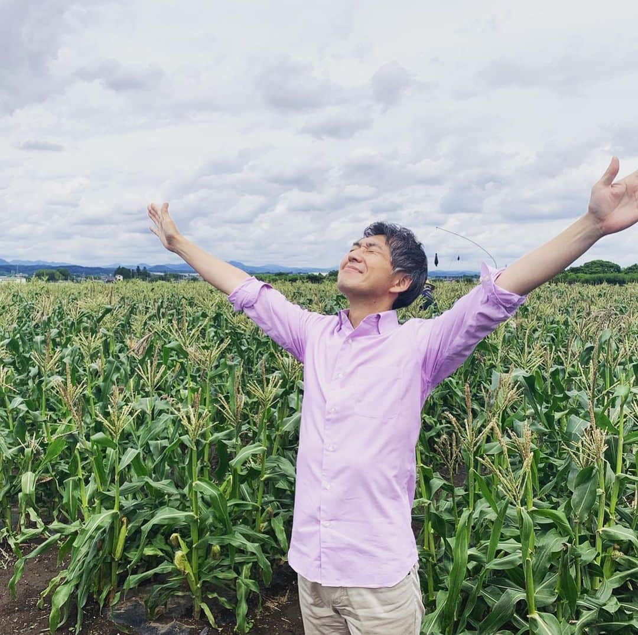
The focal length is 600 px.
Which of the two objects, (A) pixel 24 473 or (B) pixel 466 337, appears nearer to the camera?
(B) pixel 466 337

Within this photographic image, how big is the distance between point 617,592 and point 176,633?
2501 millimetres

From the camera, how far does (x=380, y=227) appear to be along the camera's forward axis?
2.64 m

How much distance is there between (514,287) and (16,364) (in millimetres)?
6128

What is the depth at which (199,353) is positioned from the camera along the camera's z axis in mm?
3707

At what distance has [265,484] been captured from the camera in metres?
4.43

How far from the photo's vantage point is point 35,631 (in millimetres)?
3643

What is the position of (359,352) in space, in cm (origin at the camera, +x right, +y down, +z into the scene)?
(16, 14, 241)

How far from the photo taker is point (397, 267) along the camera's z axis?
8.24 ft

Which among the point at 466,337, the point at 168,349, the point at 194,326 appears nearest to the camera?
the point at 466,337

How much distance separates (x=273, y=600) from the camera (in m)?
3.92

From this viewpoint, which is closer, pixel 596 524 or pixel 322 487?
pixel 322 487

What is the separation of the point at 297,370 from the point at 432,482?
4.09 ft

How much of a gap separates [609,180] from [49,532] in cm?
479

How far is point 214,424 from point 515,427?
1.99 meters

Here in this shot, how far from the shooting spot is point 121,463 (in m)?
3.60

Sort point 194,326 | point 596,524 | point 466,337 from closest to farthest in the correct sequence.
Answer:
point 466,337 < point 596,524 < point 194,326

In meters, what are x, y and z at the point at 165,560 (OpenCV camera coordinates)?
(-1.00, 1.58, 3.88)

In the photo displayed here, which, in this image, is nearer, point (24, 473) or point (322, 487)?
point (322, 487)

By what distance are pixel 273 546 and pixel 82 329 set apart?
5.62 m

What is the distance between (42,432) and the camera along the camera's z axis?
15.5 feet

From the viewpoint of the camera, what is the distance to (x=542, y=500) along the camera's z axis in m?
3.80

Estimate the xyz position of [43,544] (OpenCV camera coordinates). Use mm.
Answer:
(-1669, 1375, 3625)
